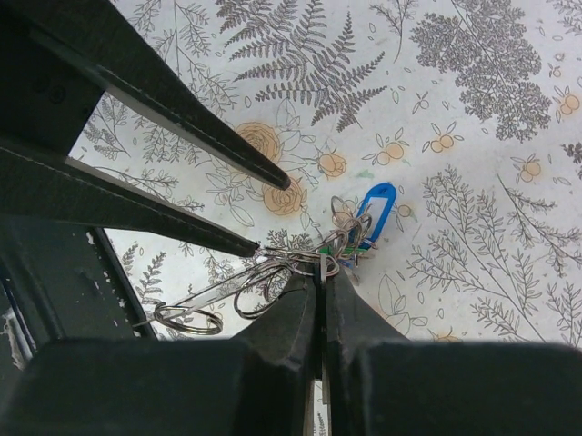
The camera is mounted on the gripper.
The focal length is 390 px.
[request] is the point at (4, 349) behind the point at (88, 82) depth-wise
[reply] Yes
[request] The point at (566, 113) to the point at (370, 278), how far (mm)? Answer in a sentence.
[reply] I'd say 182 millimetres.
[request] how far is the point at (100, 72) from the point at (235, 64) in real life
(Unit: mm) Answer in a sentence.
[reply] It's about 212 millimetres.
[request] Judge whether the point at (370, 278) lies more than 100 millimetres away from the camera.
[reply] Yes
[request] i need the depth for the point at (142, 184)
(Unit: mm) Answer in a sentence.
[reply] I'd say 280 millimetres.
[request] Could you estimate how far the point at (566, 113) is from the camera (mm)? Tell me briefly.
[reply] 260 millimetres from the camera.
[request] Of the point at (235, 64) and the point at (100, 72), which lies nearer to the camera? Answer in a sentence.
[reply] That would be the point at (100, 72).
